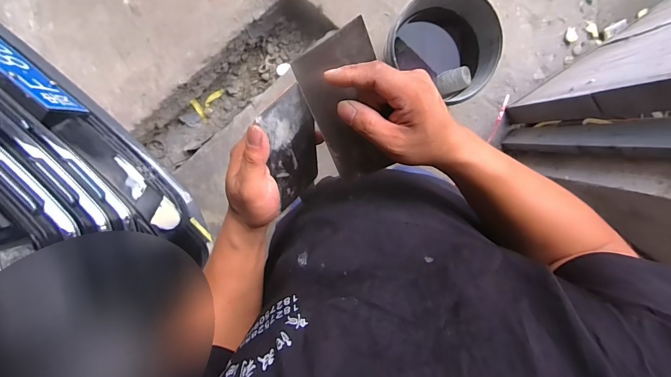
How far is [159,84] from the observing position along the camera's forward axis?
1.321m

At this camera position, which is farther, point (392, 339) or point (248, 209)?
point (248, 209)

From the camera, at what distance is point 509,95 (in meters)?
1.359

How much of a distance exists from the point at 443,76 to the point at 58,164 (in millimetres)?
1002

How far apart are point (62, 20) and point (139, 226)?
40.68 inches

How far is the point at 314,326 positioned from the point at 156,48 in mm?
1382

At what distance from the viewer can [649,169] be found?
78.0cm

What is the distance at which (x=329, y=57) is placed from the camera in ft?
1.005

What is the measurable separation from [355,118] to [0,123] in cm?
72.1

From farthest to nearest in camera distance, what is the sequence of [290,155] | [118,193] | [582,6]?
[582,6]
[118,193]
[290,155]

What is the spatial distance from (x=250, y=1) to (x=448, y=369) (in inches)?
54.95

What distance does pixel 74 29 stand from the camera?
4.234 feet

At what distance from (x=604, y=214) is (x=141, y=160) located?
4.244ft

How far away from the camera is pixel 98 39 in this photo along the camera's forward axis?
51.03 inches

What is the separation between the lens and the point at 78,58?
129.0 cm

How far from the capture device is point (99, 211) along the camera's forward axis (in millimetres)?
692

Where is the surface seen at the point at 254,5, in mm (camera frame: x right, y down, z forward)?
(-302, -684, 1292)

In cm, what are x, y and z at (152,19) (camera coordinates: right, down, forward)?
(-68.0, -62.8, 128.4)

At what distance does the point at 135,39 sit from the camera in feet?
4.231

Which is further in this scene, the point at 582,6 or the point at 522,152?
the point at 582,6

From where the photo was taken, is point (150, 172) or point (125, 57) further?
point (125, 57)

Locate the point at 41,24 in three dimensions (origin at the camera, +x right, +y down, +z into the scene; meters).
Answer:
(-1.080, -0.602, 1.272)

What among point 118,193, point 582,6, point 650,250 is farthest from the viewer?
point 582,6
